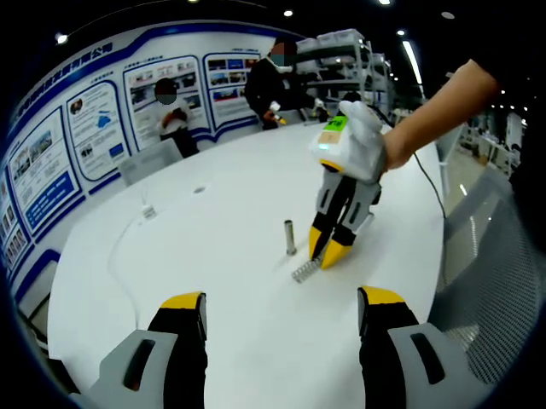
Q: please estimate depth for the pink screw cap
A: The camera can't see the pink screw cap from here.
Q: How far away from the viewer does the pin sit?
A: Maybe 25.0 centimeters.
